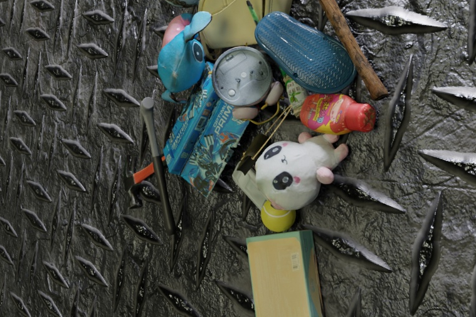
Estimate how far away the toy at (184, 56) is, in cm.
121.4
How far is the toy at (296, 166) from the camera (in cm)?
103.2
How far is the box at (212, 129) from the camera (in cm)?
121.4
